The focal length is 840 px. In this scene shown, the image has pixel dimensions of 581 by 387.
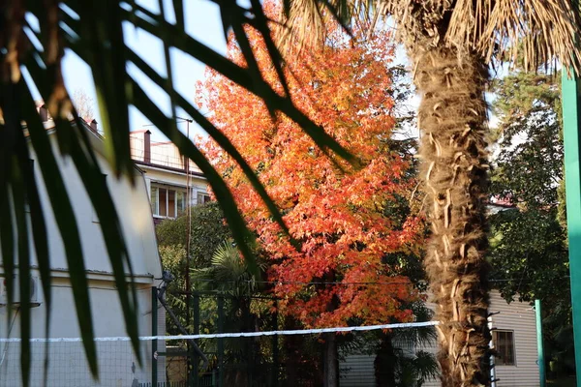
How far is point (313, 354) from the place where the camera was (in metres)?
20.4

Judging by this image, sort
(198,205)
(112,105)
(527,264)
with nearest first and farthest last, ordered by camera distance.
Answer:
(112,105), (527,264), (198,205)

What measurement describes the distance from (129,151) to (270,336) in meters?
19.7

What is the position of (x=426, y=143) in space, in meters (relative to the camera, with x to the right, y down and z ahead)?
(1.16, -0.42, 7.11)

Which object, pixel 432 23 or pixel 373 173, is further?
pixel 373 173

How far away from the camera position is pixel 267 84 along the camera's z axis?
0.66 m

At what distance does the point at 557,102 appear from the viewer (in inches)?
853

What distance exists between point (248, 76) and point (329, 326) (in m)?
16.5

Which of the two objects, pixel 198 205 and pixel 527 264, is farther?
pixel 198 205

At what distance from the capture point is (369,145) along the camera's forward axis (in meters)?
16.7

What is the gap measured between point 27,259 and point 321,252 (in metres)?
16.2

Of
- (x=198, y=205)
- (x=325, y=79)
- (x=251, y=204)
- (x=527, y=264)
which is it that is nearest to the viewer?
(x=251, y=204)

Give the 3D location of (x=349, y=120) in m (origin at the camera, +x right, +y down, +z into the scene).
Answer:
(1.16, -1.45, 16.59)

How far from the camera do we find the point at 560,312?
2284 cm

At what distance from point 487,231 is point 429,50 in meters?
1.63

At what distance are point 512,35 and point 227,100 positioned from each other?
33.5 feet

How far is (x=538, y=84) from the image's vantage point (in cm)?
2291

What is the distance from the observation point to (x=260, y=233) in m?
17.0

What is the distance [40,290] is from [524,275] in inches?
848

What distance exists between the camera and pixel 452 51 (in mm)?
7145

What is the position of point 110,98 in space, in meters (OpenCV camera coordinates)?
(-0.14, -0.07, 0.65)

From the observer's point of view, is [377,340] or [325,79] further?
[377,340]

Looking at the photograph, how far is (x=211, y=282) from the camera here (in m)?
19.7
